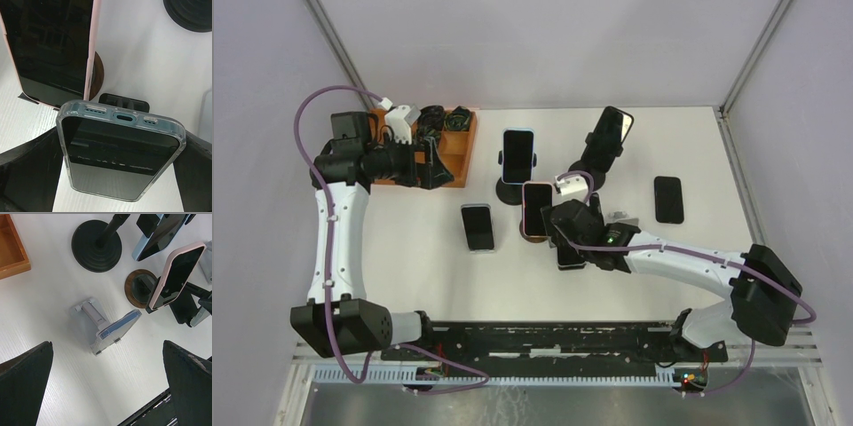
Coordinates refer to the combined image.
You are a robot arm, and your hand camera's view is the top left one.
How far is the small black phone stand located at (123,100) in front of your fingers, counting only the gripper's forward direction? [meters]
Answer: 0.076 meters
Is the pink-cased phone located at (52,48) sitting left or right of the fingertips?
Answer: left
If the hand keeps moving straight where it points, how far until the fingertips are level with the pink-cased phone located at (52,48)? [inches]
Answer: 1.9 inches
